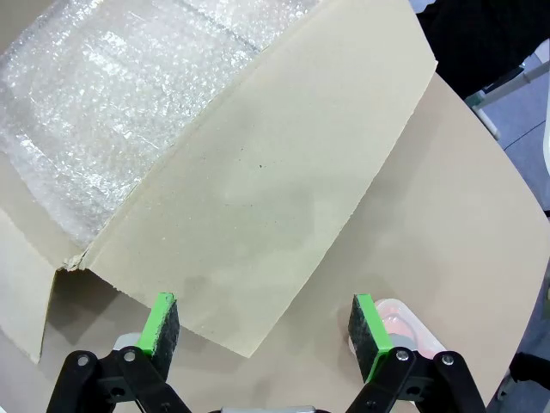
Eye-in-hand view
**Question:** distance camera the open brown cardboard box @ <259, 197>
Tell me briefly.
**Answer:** I'd estimate 0.177m.

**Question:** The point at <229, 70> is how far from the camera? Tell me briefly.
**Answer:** Roughly 0.243m from the viewpoint.

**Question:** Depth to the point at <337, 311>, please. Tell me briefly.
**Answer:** It's about 0.252m away.

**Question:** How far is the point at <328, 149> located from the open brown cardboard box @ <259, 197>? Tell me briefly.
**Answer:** About 0.058m.

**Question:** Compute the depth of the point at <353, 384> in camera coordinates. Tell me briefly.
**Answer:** 0.249m, roughly.

